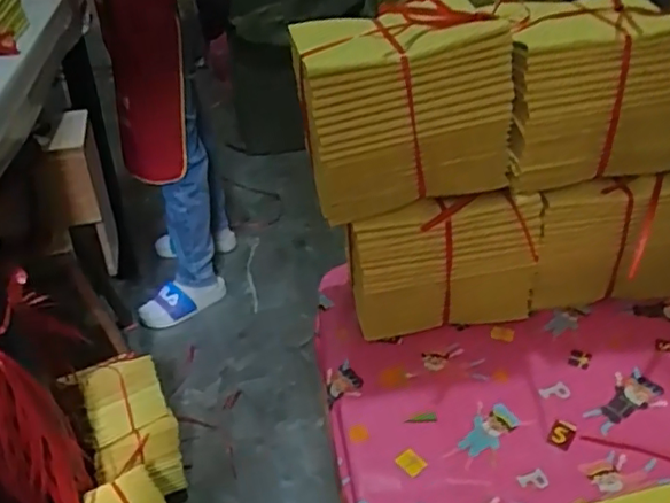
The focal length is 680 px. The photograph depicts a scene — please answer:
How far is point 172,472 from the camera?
1336 millimetres

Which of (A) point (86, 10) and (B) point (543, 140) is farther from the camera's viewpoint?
(A) point (86, 10)

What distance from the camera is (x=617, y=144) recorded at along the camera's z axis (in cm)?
57.6

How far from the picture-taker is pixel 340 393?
1.965 feet

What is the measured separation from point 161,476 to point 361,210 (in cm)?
96.3

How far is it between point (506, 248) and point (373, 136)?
157mm

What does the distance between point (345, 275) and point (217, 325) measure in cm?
113.8

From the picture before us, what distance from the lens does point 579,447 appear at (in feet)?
1.764

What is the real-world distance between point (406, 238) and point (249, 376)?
3.562 feet

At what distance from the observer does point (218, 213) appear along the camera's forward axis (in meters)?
1.962

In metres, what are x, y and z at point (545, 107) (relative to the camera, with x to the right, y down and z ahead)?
(0.170, -0.116, 0.545)

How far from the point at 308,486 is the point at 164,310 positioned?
2.107 feet

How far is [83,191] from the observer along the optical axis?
4.532 ft

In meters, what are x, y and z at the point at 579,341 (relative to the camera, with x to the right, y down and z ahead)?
(0.225, 0.083, 0.624)

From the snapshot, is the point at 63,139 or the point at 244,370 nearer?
the point at 63,139

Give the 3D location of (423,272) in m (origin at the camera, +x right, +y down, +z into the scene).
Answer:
(0.078, 0.019, 0.601)

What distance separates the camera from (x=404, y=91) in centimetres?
51.5

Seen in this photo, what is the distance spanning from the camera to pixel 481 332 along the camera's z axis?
644 millimetres

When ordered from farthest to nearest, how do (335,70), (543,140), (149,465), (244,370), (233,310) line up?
1. (233,310)
2. (244,370)
3. (149,465)
4. (543,140)
5. (335,70)

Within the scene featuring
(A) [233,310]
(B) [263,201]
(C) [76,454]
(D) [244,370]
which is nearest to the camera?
(C) [76,454]

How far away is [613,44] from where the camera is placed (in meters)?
0.526

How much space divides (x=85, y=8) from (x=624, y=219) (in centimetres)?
143.6

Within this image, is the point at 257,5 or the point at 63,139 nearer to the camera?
the point at 63,139
